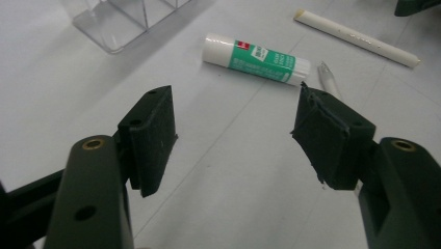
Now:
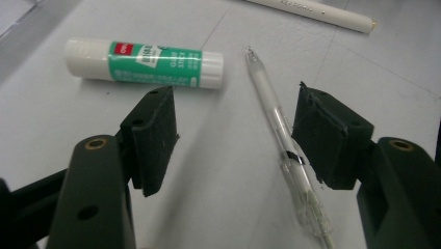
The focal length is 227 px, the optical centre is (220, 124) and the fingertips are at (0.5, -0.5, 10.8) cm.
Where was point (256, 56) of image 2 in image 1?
[327, 68]
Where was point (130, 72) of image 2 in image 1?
[244, 61]
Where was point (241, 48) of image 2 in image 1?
[315, 62]
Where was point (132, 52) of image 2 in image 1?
[249, 48]
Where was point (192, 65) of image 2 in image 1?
[289, 64]
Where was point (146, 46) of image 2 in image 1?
[258, 46]
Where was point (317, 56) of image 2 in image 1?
[371, 78]
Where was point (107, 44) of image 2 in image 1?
[232, 40]
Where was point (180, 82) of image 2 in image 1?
[275, 75]
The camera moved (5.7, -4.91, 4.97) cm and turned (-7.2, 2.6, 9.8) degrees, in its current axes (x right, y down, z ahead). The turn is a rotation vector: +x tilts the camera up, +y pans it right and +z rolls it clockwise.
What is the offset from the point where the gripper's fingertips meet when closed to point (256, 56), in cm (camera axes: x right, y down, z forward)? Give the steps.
Match in image 1: (327, 68)
Lens distortion: small
Without the rotation = (327, 68) rotated by (7.2, -2.6, -9.8) degrees = (305, 21)
Parallax in x = 305 - 256 = 49 px
Pixels from centre = 305 - 220 = 85 px
Depth = (focal length * move right - pixels from centre * move ahead) / parallax = (227 * 5.7 - 85 * 4.97) / 49 = (1293.9 - 422.45) / 49 = 871.45 / 49 = 17.8 cm
Right of the camera = (x - centre x) * depth / focal length = (256 - 220) * 17.8 / 227 = 2.8 cm
Down from the camera = (y - centre y) * depth / focal length = (56 - 124) * 17.8 / 227 = -5.3 cm
Offset = (right, down, depth) - fingertips = (2.8, -5.3, 17.8) - (0.5, -0.5, 10.8) = (2.3, -4.8, 7.0) cm
Would closing now pinch that exact spot? no
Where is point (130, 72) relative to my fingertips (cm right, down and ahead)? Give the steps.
Match in image 1: (244, 61)
Lens distortion: small
Without the rotation = (244, 61) rotated by (7.2, -2.6, -9.8) degrees = (220, 27)
Parallax in x = 220 - 130 = 90 px
Pixels from centre = 220 - 220 = 0 px
Depth = (focal length * move right - pixels from centre * move ahead) / parallax = (227 * 5.7 - 0 * 4.97) / 90 = (1293.9 - 0) / 90 = 1293.9 / 90 = 14.4 cm
Right of the camera = (x - centre x) * depth / focal length = (130 - 220) * 14.4 / 227 = -5.7 cm
Down from the camera = (y - centre y) * depth / focal length = (72 - 124) * 14.4 / 227 = -3.3 cm
Offset = (right, down, depth) - fingertips = (-5.7, -3.3, 14.4) - (0.5, -0.5, 10.8) = (-6.2, -2.8, 3.6) cm
Would closing now pinch that exact spot? no
